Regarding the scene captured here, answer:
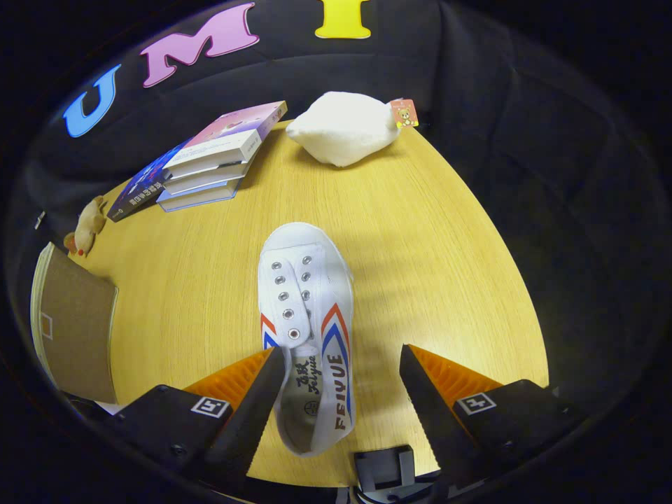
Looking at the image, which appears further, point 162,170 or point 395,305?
point 162,170

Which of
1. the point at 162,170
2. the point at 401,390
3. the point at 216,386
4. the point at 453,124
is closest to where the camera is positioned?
the point at 216,386

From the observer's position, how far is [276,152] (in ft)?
1.35

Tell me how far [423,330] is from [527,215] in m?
0.59

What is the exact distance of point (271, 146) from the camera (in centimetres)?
43.2

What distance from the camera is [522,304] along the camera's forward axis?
19.1 centimetres

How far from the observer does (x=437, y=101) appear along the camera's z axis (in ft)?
1.98

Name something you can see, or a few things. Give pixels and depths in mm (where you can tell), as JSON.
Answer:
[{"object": "table", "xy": [436, 238], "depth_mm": 255}, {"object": "dark book", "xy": [140, 187]}, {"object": "box", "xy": [73, 329]}]

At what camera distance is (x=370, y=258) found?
24.9 cm

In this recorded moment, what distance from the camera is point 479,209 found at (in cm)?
27.4

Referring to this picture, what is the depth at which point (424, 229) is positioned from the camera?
0.868 ft

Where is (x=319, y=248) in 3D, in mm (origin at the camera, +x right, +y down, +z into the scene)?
(-16, -4, 223)

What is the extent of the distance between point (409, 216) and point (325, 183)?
139 mm

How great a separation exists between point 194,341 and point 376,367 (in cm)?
20.4

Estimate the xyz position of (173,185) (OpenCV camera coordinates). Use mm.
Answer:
(-279, -135, 307)

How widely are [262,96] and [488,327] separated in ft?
2.54

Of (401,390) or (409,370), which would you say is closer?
(409,370)

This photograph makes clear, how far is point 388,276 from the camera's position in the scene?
23.4cm
